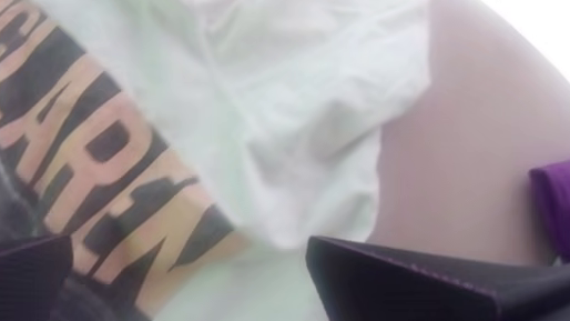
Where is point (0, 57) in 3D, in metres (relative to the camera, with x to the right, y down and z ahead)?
(-0.239, -0.090, 0.251)

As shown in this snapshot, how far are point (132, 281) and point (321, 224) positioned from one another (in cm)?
13.6

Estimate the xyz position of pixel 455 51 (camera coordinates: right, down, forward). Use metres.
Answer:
(0.154, -0.091, 0.302)

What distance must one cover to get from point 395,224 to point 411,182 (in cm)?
3.4

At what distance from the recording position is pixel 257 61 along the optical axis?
27.7 centimetres

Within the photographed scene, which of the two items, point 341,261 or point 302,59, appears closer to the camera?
point 341,261

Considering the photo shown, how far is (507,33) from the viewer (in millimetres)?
316

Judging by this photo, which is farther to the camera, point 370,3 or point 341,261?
point 370,3

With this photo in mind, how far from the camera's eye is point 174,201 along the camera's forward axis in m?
0.253

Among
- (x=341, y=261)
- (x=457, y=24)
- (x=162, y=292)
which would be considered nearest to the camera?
(x=341, y=261)

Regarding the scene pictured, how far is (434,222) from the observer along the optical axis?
27.5cm

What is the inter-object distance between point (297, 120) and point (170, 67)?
102 mm

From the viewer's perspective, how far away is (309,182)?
0.266 metres

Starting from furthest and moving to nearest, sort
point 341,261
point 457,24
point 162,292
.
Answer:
point 457,24 → point 162,292 → point 341,261

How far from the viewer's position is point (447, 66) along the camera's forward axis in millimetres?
298

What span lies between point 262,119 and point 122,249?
13.4 centimetres

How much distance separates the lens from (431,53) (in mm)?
298

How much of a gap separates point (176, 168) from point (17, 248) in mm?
192

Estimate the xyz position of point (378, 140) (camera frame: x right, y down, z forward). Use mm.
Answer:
(70, -14, 278)

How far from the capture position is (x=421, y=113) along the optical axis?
11.31 inches

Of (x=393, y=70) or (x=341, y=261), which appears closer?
(x=341, y=261)

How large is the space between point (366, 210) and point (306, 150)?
0.197 feet

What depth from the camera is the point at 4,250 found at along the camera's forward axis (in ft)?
0.203
